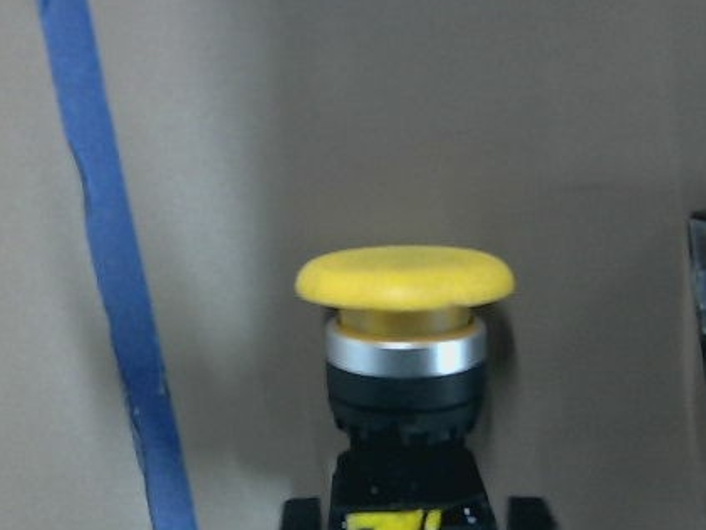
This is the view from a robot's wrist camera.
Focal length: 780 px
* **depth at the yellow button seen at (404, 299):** 13 centimeters
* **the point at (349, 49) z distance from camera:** 15 centimeters
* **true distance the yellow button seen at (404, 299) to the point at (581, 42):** 7 centimeters
